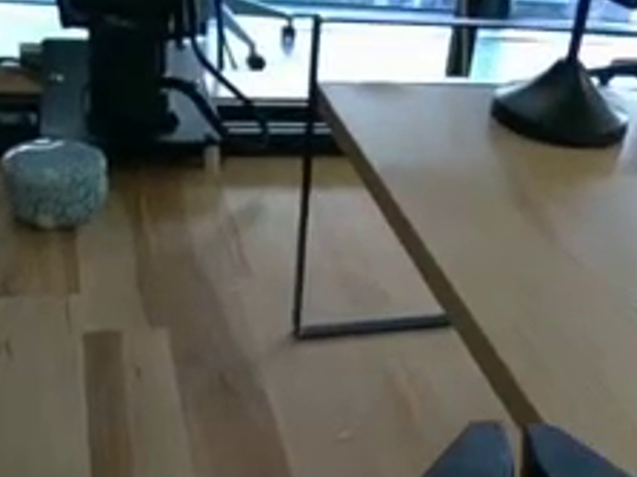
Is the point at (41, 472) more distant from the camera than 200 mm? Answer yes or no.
yes

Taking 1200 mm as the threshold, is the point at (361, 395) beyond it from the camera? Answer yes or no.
no

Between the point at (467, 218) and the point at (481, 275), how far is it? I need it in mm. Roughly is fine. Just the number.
42

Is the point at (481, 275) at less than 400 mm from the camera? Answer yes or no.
yes

